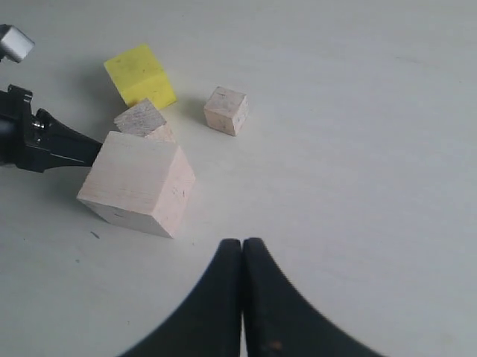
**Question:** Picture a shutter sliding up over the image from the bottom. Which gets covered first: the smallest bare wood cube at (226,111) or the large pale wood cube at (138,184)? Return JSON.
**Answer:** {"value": "the large pale wood cube"}

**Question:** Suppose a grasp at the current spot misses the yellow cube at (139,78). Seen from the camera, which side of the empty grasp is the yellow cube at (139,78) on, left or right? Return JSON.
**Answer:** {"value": "left"}

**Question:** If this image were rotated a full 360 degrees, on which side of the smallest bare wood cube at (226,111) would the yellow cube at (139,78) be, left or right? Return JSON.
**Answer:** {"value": "left"}

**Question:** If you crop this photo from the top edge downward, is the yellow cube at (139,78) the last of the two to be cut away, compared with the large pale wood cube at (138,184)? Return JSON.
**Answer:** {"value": "no"}

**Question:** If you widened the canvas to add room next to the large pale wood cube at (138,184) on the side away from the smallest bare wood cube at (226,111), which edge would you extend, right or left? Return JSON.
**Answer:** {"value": "left"}

